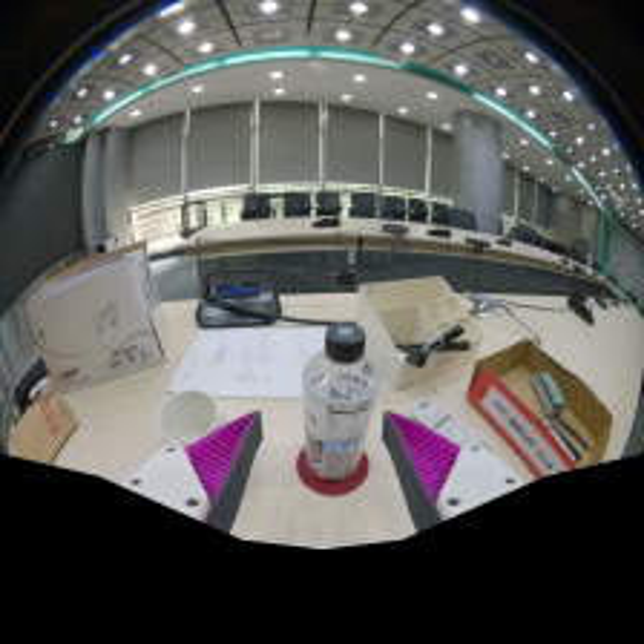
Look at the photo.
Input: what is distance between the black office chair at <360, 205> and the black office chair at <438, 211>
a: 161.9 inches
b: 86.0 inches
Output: b
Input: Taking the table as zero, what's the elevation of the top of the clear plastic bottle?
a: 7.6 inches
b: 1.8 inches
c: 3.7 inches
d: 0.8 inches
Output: a
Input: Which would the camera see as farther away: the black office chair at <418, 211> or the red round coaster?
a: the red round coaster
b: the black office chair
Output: b
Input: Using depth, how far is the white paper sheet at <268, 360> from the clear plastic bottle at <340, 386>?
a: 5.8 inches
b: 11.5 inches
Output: b
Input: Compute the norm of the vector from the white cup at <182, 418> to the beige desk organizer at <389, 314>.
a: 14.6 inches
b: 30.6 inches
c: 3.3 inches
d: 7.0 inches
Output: a
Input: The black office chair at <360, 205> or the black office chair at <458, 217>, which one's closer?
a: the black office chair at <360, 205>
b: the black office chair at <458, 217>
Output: b
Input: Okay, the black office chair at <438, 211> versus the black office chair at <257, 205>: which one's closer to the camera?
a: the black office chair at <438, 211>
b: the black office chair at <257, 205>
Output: b
